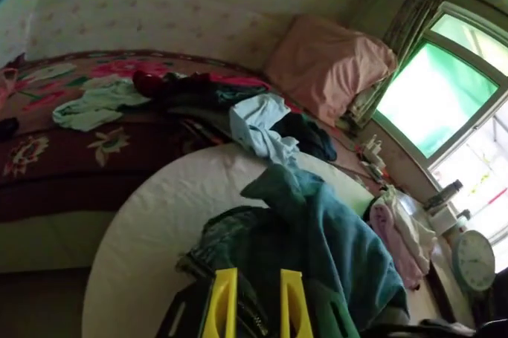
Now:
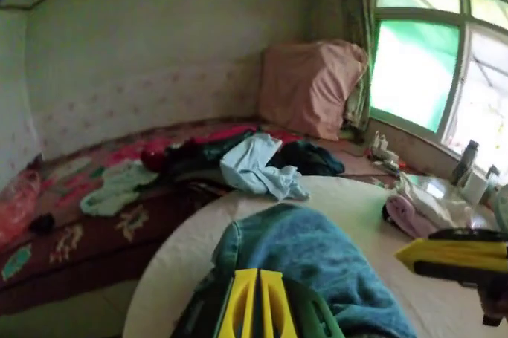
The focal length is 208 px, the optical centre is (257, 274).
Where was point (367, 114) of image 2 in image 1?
[370, 115]
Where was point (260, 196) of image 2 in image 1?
[259, 158]
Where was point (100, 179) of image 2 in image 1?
[81, 89]
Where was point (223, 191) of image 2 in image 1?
[219, 140]
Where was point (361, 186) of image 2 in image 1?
[349, 182]
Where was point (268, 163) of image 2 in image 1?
[273, 127]
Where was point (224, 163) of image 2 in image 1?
[235, 112]
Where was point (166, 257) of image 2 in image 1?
[149, 197]
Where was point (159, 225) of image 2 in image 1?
[139, 156]
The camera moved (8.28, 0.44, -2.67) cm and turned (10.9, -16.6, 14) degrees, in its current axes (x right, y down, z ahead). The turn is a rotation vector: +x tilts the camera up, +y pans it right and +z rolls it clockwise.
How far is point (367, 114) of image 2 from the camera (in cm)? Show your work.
Match in image 1: (370, 115)
Lens distortion: too large to triangulate
Depth ≈ 131.8 cm
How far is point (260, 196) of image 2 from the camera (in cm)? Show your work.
Match in image 1: (259, 158)
Lens distortion: too large to triangulate
Depth ≈ 56.7 cm
